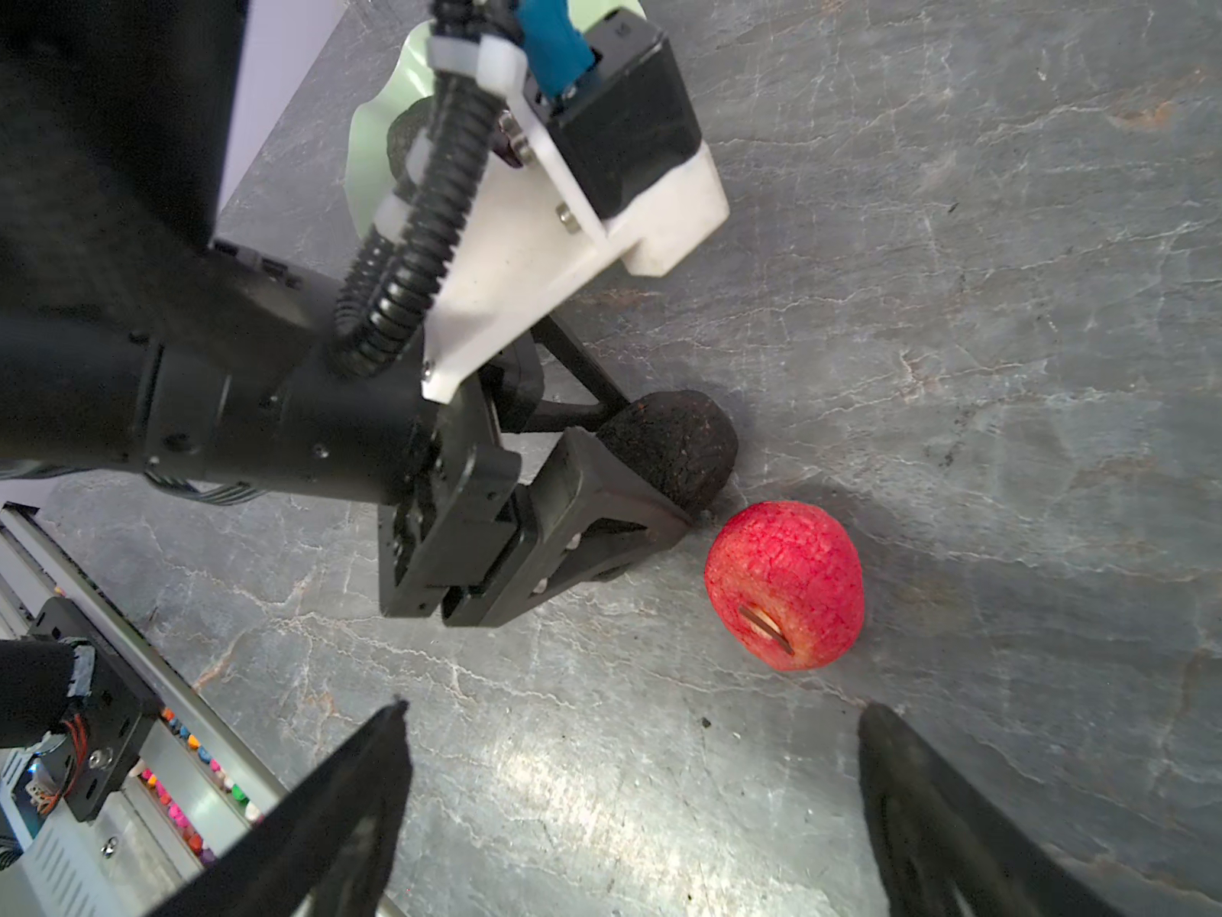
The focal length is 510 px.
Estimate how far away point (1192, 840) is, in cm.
14.2
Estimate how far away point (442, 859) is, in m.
0.22
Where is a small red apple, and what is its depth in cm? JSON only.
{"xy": [784, 571], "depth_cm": 15.9}
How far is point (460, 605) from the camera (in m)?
0.15
